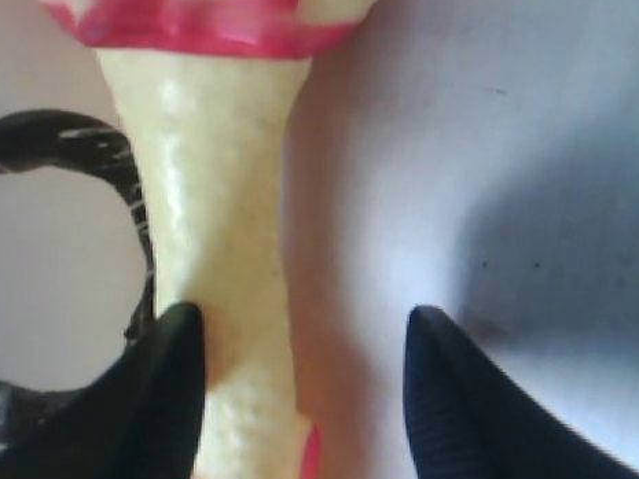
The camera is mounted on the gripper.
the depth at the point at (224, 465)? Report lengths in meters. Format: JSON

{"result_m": 0.124}

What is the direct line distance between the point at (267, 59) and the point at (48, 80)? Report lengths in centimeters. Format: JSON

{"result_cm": 4.4}

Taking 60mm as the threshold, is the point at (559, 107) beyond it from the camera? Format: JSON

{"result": true}

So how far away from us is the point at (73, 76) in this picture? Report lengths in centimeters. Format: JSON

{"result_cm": 11.9}

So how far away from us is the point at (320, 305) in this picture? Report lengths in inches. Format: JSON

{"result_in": 6.2}

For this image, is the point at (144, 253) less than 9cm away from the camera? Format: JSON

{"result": false}

